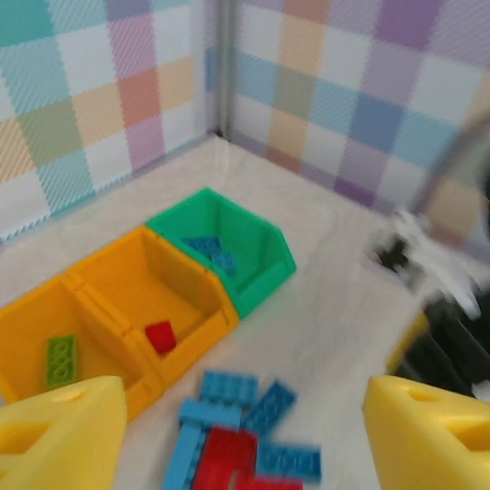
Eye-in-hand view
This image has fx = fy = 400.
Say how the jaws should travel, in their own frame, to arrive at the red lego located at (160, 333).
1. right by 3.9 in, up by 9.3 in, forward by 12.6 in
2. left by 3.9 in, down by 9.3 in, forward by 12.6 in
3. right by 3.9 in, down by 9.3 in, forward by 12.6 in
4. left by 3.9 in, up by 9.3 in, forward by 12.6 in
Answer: 2
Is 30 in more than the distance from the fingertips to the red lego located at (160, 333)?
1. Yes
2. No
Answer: 1
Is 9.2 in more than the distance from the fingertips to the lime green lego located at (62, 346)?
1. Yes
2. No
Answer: 2
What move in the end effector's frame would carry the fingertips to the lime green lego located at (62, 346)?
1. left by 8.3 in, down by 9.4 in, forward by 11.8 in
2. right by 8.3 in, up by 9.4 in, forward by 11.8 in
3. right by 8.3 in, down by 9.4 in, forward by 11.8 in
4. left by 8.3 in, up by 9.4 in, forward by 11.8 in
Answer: 1
